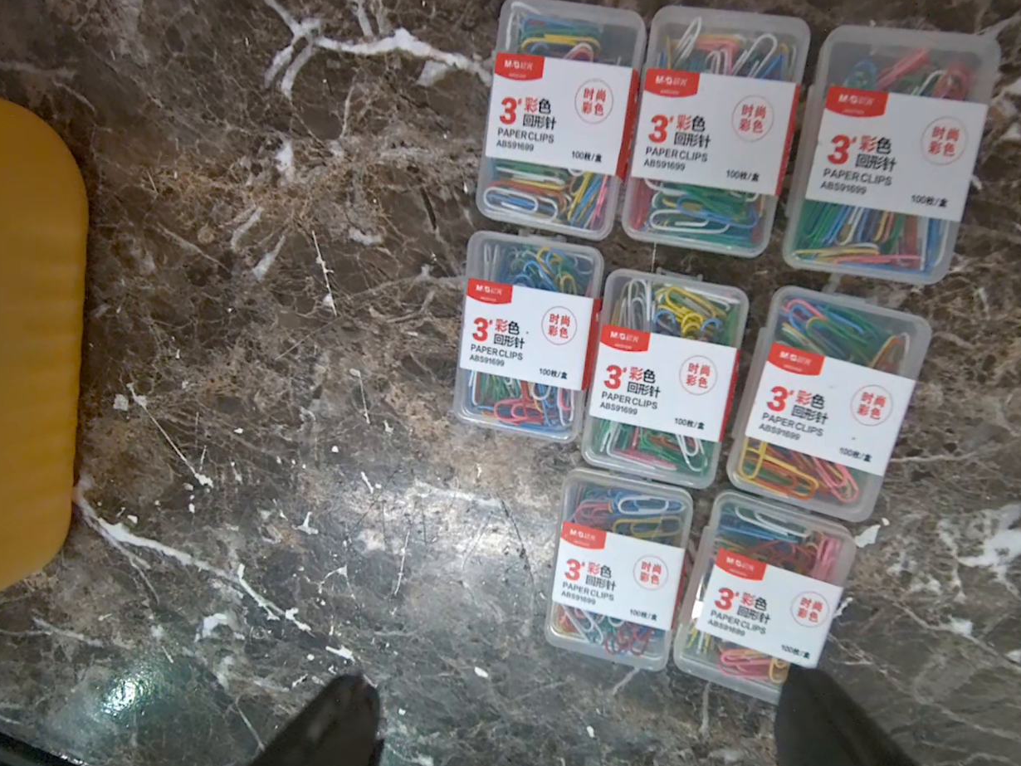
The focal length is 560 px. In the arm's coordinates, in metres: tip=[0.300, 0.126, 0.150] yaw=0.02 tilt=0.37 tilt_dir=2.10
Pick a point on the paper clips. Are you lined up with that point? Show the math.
Paper clips: at (671, 372)
Spot straight below the gripper: (639, 478)
Offset right in the image ≈ 0.012 m
Offset up in the image ≈ 0.039 m
Image right, in the arm's axes = (cos(yaw), sin(yaw)) = (cos(0.02), sin(0.02)) = (1.000, 0.020)
Image up, in the arm's axes = (-sin(yaw), cos(yaw)) = (-0.020, 1.000)
Move = offset right · image right + offset up · image up = 0.012 · (1.000, 0.020) + 0.039 · (-0.020, 1.000) = (0.011, 0.039) m
Goal = tip + move = (0.300, 0.126) + (0.011, 0.039) = (0.311, 0.165) m
Length of the move = √(0.011² + 0.039²) = 0.041 m
Lined up (within 0.02 m)? 0.041 ≥ 0.02, so no
